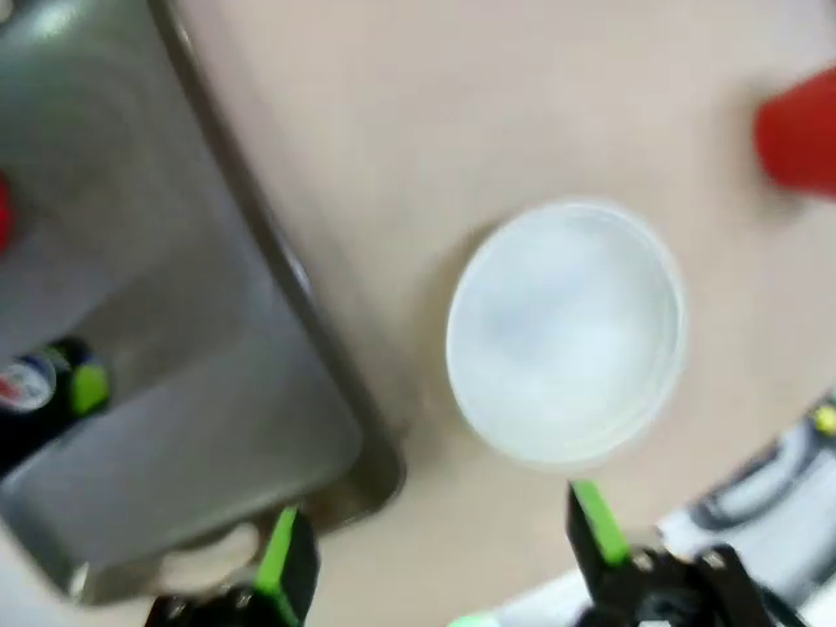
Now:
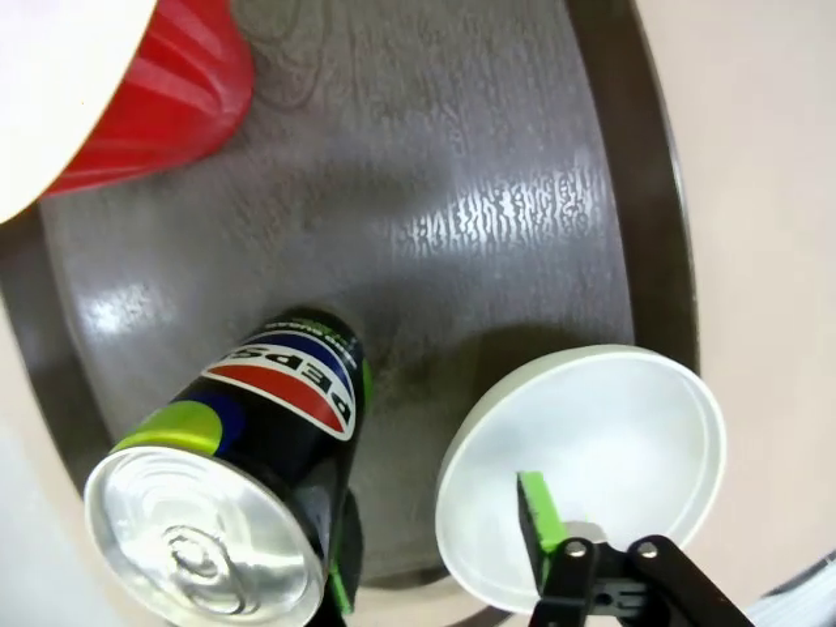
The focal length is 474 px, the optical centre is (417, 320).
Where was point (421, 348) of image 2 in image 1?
[133, 350]
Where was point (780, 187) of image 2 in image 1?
[418, 113]
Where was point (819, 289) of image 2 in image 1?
[520, 195]
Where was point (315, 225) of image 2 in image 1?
[55, 283]
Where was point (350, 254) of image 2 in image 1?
[76, 296]
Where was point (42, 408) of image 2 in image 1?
out of view
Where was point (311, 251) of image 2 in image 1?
[57, 301]
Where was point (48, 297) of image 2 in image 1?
out of view
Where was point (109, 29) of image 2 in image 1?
out of view
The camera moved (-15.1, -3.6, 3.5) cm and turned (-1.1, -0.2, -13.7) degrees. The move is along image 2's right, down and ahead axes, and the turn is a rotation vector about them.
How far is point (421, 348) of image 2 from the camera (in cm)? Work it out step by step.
Match in image 1: (133, 350)
Lens distortion: too large to triangulate
Estimated depth ≈ 18.6 cm
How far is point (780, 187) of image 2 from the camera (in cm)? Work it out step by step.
Match in image 1: (418, 113)
Lens distortion: too large to triangulate
Estimated depth ≈ 17.5 cm
